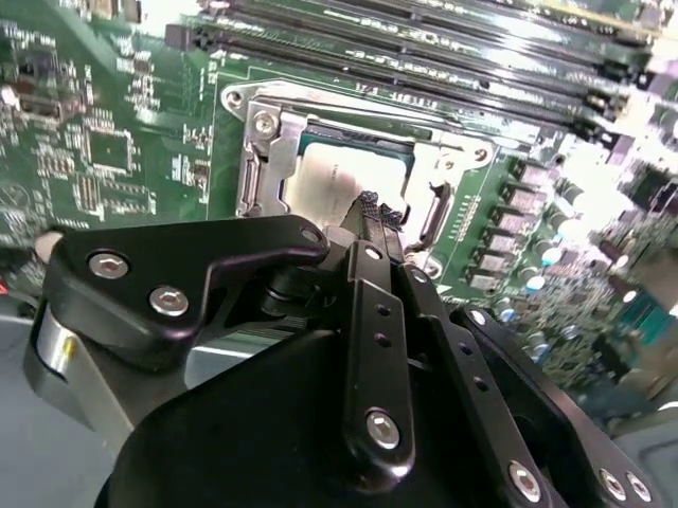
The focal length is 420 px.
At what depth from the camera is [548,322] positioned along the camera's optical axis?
0.209 metres

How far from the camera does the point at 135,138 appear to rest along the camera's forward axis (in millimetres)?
157

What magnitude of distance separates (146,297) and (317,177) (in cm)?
9.8

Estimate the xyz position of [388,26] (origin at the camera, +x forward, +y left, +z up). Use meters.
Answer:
(0.135, -0.017, 0.073)

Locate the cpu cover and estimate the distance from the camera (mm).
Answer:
(266, 159), 159 mm

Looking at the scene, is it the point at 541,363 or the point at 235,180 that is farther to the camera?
the point at 541,363

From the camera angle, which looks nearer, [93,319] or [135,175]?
[93,319]

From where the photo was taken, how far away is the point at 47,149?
15.9cm

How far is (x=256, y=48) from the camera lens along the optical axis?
139 millimetres

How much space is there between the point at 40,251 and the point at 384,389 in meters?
0.173

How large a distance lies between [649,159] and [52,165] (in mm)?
234

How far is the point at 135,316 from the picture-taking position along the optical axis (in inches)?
2.60

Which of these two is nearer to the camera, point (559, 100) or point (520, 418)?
point (520, 418)

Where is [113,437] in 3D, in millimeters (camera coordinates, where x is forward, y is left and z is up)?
(66, 35, -29)

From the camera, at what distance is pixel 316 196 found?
0.162 metres

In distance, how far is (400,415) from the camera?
0.218 ft

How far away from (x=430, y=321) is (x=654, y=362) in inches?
6.49

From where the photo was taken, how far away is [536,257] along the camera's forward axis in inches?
7.36
